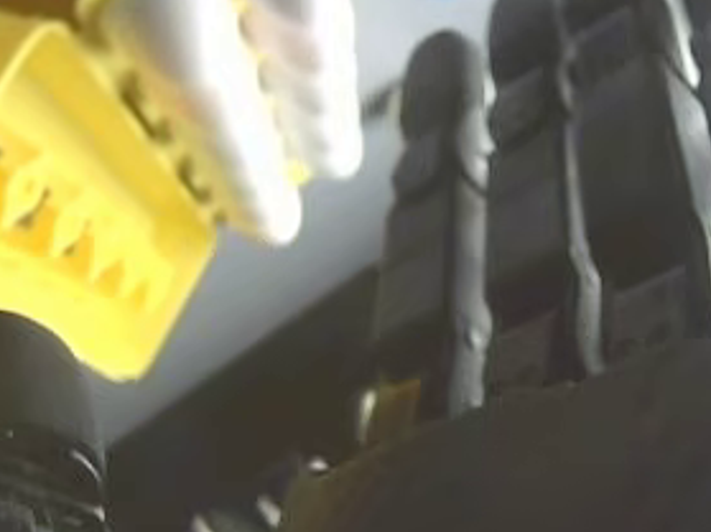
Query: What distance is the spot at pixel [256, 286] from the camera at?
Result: 67.5 cm.
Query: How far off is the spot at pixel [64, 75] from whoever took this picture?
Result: 28.3 cm.
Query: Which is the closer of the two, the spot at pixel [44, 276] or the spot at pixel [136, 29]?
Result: The spot at pixel [136, 29].
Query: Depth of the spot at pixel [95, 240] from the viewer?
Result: 35.2 cm.
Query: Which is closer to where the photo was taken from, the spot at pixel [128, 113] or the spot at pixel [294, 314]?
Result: The spot at pixel [128, 113].
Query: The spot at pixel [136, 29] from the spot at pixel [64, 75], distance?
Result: 3.1 cm.
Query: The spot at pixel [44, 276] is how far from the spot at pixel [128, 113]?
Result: 6.9 cm.
